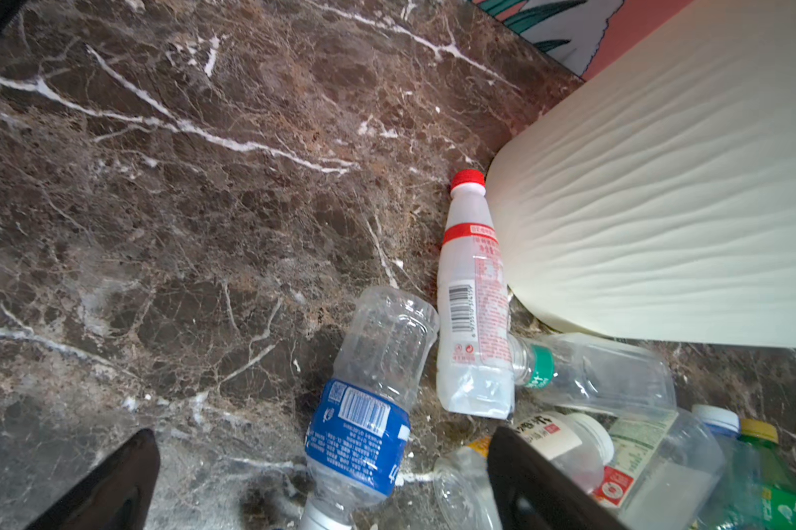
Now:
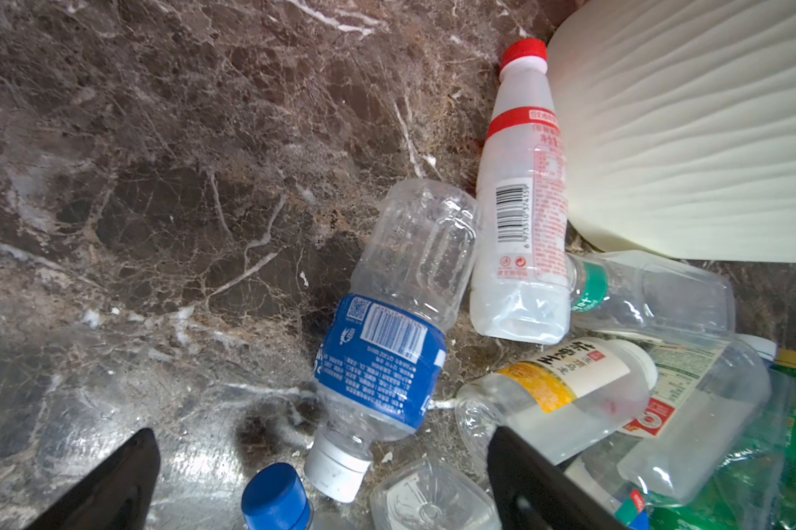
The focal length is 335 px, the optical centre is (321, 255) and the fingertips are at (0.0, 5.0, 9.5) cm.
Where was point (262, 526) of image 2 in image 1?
out of view
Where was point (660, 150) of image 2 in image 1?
[574, 255]
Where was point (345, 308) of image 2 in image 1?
[328, 391]
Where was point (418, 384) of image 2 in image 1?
[385, 455]
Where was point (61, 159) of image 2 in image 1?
[117, 281]
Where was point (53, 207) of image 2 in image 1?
[109, 317]
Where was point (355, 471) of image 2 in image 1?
out of view
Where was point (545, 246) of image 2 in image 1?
[488, 335]
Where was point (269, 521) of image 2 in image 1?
out of view
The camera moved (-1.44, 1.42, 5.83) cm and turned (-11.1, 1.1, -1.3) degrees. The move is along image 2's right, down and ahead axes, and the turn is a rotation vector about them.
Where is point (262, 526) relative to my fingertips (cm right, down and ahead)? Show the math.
Match in image 1: out of view, so can't triangulate
Depth by eye: about 15.4 cm
Right of the camera: about -2.7 cm
Down from the camera: about 11.7 cm
Offset = (right, down, depth) - fingertips = (-2.7, 11.7, 15.4) - (0.0, 5.0, 9.5) = (-2.7, 6.7, 5.9) cm
Between the fingers? no
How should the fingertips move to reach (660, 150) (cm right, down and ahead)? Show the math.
Match in image 1: (574, 255)
Lens distortion: small
With the camera's turn undone = (574, 255) rotated by (11.1, -1.1, 1.3) degrees = (569, 196)
Disparity in x = 569 - 660 = -91 px
Pixels from centre = 569 - 321 = 248 px
Depth = (focal length * move right - pixels from centre * move ahead) / disparity = (335 * (-1.44) - 248 * 5.83) / (-91) = (-482.4 - 1445.84) / (-91) = -1928.24 / (-91) = 21.2 cm
Right of the camera: about 21.6 cm
Down from the camera: about -6.3 cm
Offset = (right, down, depth) - fingertips = (21.6, -6.3, 21.2) - (0.0, 5.0, 9.5) = (21.6, -11.3, 11.7) cm
Between the fingers? no
